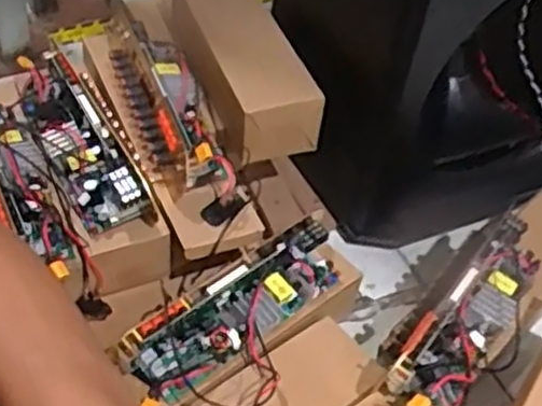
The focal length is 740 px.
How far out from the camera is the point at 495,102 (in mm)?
990

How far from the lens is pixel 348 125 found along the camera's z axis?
86.8 centimetres

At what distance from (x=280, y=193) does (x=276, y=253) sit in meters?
0.201

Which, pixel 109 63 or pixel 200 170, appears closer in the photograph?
pixel 200 170

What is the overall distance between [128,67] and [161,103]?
9.0cm

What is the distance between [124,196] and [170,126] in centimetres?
11.0

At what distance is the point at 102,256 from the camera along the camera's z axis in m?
0.727

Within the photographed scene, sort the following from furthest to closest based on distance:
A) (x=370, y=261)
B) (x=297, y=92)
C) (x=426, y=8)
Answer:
(x=370, y=261) → (x=297, y=92) → (x=426, y=8)

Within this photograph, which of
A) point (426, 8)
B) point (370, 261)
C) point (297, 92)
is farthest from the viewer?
point (370, 261)

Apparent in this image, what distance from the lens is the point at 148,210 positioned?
733 mm

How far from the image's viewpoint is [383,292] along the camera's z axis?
0.910m

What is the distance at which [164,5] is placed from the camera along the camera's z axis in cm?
107.4

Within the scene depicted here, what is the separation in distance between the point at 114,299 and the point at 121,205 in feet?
0.374

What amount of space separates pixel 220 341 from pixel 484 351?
0.261 metres

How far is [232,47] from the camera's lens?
0.829 meters

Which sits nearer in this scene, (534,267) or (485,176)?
(534,267)

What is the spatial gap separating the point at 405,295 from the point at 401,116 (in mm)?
217

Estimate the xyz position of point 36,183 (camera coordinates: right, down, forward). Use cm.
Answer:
(-24.2, -2.1, 74.9)

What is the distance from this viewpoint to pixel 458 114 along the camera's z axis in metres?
0.939

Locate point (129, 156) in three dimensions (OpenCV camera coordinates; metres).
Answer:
(-0.142, -0.047, 0.747)

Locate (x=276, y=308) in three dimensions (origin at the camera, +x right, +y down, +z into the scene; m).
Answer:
(0.005, 0.107, 0.755)

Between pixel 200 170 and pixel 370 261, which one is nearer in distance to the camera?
pixel 200 170

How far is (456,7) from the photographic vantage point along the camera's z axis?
29.31 inches
